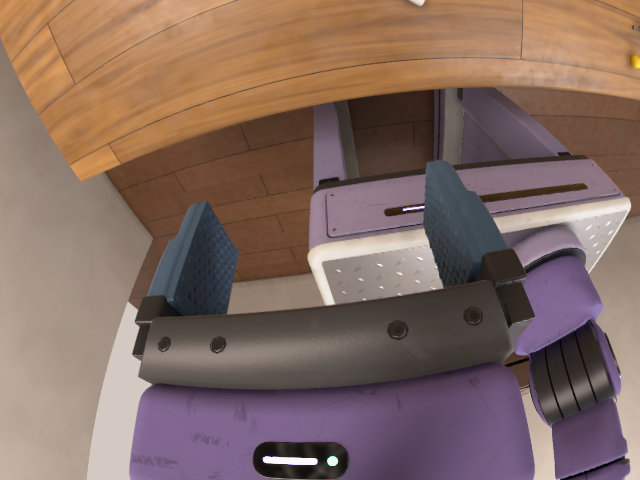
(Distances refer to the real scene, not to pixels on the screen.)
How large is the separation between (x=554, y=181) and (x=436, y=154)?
2.954 ft

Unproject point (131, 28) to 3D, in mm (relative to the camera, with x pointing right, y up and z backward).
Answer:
(-286, 321, -296)

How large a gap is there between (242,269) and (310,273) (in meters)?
0.473

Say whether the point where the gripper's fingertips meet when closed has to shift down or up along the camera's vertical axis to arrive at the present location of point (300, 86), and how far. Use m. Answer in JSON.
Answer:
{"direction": "up", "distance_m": 0.219}

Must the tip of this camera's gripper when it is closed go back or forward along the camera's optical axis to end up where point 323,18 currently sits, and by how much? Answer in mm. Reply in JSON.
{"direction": "forward", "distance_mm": 191}

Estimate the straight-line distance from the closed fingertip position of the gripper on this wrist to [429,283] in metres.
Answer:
0.342

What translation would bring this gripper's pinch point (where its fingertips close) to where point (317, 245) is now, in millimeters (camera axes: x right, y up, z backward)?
(-3, -20, -240)

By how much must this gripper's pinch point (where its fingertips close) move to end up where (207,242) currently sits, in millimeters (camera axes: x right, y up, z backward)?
(-48, -14, 12)

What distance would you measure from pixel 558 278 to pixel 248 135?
124.6cm

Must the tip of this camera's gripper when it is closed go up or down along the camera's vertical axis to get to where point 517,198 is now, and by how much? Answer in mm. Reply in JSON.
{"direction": "up", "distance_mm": 47}

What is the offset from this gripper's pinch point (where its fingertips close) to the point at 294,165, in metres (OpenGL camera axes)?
(-0.122, 0.343, -1.231)

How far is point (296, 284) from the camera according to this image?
197.3cm

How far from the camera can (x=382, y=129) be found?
122.0cm

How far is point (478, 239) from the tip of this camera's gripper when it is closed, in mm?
71

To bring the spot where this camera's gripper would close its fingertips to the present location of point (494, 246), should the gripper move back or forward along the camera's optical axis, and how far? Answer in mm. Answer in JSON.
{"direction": "back", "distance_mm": 55}

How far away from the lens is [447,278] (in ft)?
0.337

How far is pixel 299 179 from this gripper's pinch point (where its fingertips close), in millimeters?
1329

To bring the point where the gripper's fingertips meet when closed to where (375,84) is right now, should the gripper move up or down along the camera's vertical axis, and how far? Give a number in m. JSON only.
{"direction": "up", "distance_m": 0.224}

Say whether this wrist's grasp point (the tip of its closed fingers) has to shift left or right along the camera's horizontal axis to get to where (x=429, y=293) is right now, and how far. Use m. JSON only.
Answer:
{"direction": "right", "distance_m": 0.026}

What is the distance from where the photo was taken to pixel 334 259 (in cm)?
37.2
